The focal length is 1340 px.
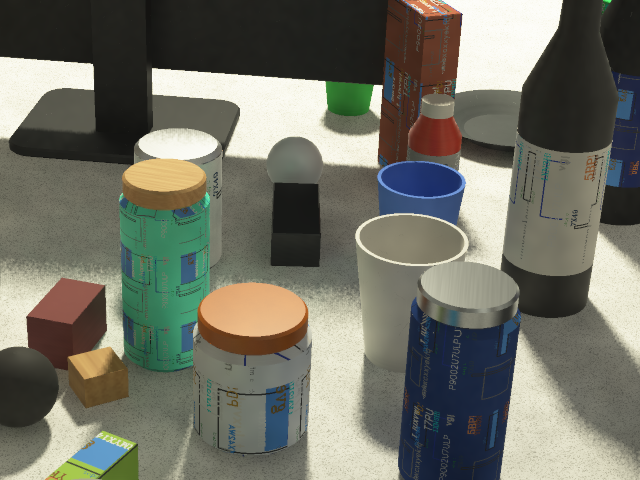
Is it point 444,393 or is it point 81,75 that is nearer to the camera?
point 444,393

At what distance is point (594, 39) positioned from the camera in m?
1.026

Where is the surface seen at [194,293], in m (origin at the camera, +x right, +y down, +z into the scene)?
(-0.093, 0.040, 0.990)

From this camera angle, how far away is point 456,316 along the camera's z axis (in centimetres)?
82.7

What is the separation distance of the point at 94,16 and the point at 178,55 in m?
0.095

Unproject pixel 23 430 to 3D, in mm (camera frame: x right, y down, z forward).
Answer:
(-209, 134, 946)

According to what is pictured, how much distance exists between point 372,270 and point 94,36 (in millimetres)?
495

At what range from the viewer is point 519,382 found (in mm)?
1026

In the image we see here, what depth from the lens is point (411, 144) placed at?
4.073ft

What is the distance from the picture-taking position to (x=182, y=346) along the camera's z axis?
39.55 inches

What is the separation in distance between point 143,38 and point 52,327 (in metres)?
0.432

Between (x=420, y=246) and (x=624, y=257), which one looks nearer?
(x=420, y=246)

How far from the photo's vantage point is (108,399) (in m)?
0.979

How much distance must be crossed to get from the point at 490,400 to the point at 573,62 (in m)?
0.304

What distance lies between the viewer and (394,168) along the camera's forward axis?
1.130 meters

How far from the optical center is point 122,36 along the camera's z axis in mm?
1340

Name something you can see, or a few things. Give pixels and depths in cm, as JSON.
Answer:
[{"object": "block", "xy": [98, 377], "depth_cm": 96.5}]
